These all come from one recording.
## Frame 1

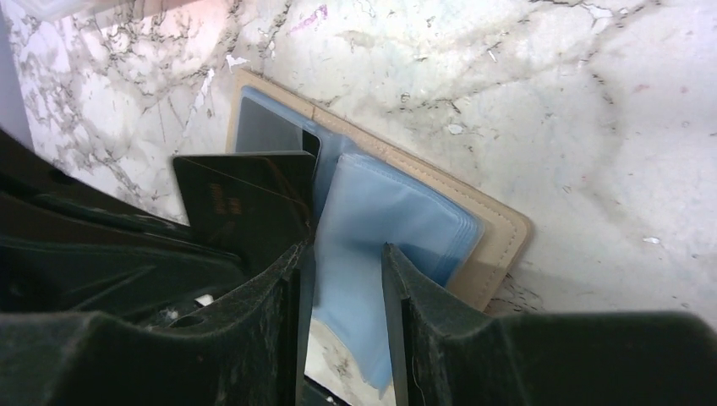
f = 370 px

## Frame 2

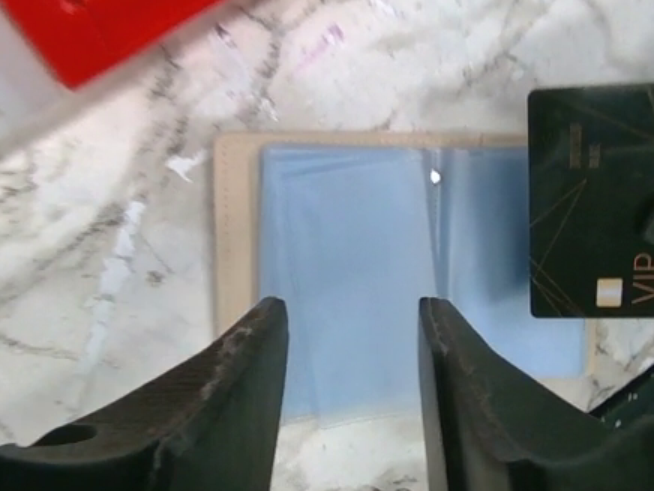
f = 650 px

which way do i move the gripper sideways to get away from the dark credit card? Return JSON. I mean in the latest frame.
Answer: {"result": "left"}
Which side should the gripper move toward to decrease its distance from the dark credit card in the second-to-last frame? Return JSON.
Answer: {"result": "left"}
